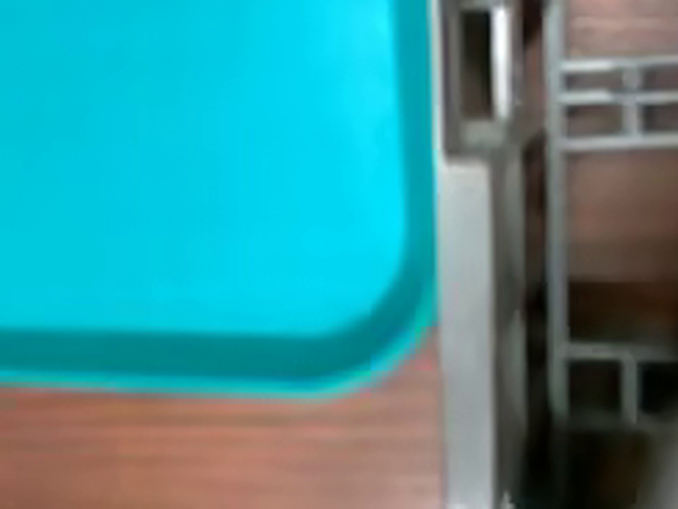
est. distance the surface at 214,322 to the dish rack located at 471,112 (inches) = 5.9
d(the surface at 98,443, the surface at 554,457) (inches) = 6.1
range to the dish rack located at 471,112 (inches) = 6.2
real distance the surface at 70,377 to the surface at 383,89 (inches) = 5.3
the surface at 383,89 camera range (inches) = 10.0
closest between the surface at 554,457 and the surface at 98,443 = surface at 554,457
